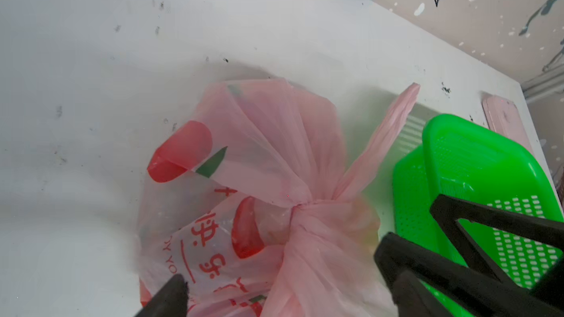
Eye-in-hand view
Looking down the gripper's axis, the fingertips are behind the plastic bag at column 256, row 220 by seven centimetres.
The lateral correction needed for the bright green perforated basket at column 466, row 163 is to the right.
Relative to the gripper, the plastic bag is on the left.
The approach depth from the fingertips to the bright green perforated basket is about thirty centimetres.
